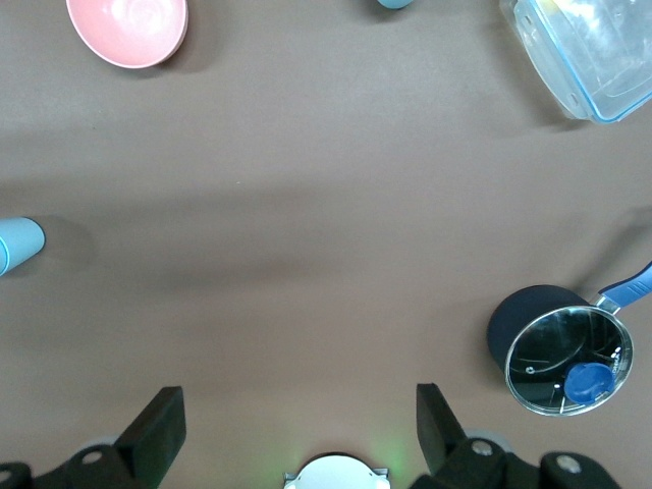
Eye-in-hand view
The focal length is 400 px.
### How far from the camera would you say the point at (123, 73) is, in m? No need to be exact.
It's roughly 0.52 metres from the lens.

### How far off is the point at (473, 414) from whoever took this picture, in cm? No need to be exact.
66 centimetres or so.

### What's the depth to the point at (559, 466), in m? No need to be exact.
That's 0.09 metres.

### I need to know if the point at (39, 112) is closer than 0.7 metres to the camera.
yep

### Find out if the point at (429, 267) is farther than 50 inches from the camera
nope

